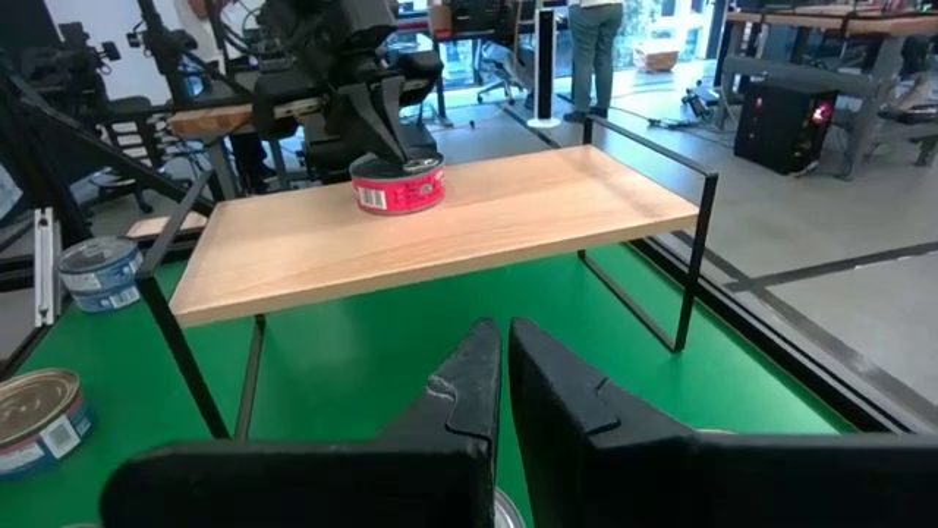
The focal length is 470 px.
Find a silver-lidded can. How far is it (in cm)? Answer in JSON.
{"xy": [44, 408], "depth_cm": 39.1}
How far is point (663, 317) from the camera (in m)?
0.49
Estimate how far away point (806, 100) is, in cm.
244.9
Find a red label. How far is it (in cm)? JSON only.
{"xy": [389, 197], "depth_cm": 40.0}
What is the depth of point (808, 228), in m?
2.10
